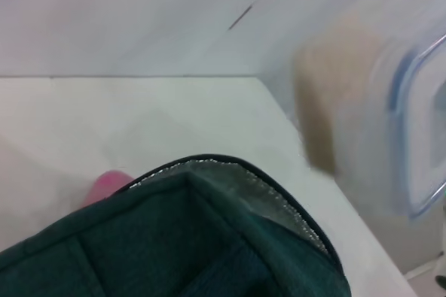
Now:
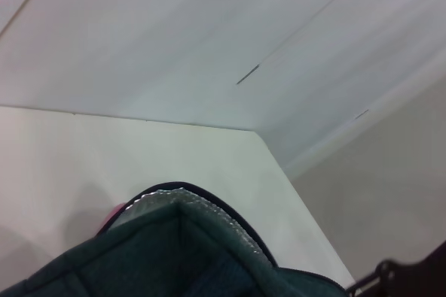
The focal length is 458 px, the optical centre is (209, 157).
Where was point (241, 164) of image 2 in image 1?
[241, 114]
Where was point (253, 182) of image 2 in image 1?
[255, 132]
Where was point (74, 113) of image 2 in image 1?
[51, 78]
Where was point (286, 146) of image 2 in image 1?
[291, 88]
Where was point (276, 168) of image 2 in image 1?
[279, 114]
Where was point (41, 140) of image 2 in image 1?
[15, 110]
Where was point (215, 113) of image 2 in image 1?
[208, 63]
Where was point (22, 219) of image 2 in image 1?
[0, 199]
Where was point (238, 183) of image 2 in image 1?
[238, 134]
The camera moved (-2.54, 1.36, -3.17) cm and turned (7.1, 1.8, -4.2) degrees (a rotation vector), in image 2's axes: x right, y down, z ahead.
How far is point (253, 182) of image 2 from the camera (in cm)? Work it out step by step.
Same point in image 1: (255, 132)
Lens distortion: small
With the camera's turn undone = (255, 132) rotated by (-7.1, -1.8, 4.2) degrees = (240, 192)
Parallax in x = 240 − 253 = -13 px
Pixels from centre = 240 − 209 = 31 px
Depth = (focal length × move right − pixels from centre × move ahead) / parallax = (458 × (-2.54) − 31 × (-3.17)) / (-13) = (-1163.32 − (-98.27)) / (-13) = -1065.05 / (-13) = 81.9 cm
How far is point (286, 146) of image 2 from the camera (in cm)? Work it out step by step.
Same point in image 1: (291, 88)
Lens distortion: small
With the camera's turn undone = (291, 88) rotated by (-7.1, -1.8, 4.2) degrees = (278, 151)
Parallax in x = 278 − 286 = -8 px, too small to triangulate
Depth by eye ≈ 117.5 cm
